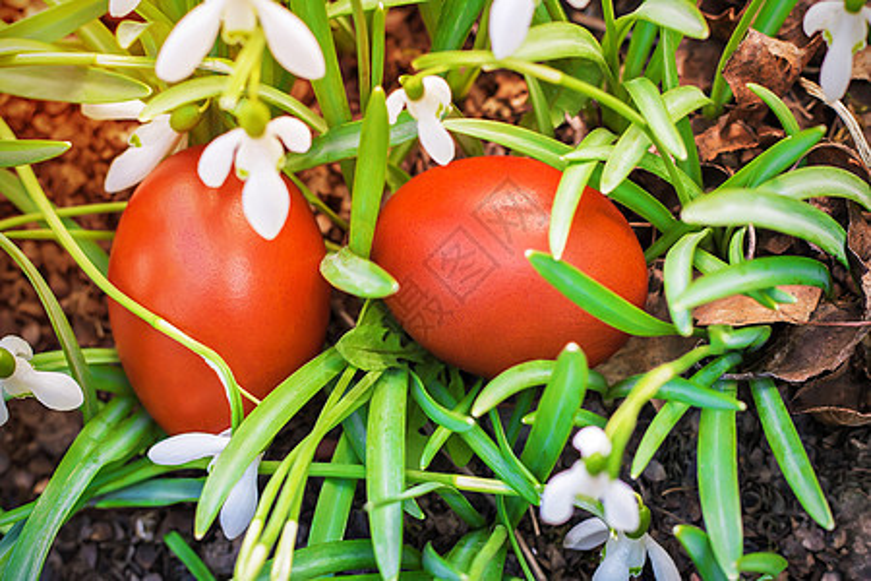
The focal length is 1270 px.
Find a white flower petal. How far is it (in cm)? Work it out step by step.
Pixel: (186, 448)
Edges: (150, 456), (229, 440)
Apparent span = sqrt((229 - 150)^2 + (456 - 440)^2) = 81 px
Physical span ≈ 1.6 cm
Distance from the camera = focal length * physical span / apparent span = 1270 * 1.6 / 81 = 25.1 cm
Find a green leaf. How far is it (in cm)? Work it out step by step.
Pixel: (264, 430)
Edges: (194, 531), (331, 349)
Apparent span = sqrt((331 - 194)^2 + (531 - 349)^2) = 228 px
Physical span ≈ 4.6 cm
Distance from the camera = focal length * physical span / apparent span = 1270 * 4.6 / 228 = 25.6 cm
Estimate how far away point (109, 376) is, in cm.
29.2
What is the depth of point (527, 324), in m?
0.26
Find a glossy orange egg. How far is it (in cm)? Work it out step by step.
Pixel: (213, 293)
Edges: (200, 148), (223, 428)
Apparent span = sqrt((223 - 200)^2 + (428 - 148)^2) = 281 px
Physical span ≈ 5.9 cm
Distance from the camera = focal length * physical span / apparent span = 1270 * 5.9 / 281 = 26.7 cm
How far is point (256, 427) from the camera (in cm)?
25.3
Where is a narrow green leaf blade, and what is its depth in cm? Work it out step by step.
Pixel: (368, 175)
Edges: (360, 256), (380, 88)
Apparent span = sqrt((380 - 360)^2 + (256 - 88)^2) = 169 px
Physical span ≈ 3.4 cm
Distance from the camera = focal length * physical span / apparent span = 1270 * 3.4 / 169 = 25.6 cm
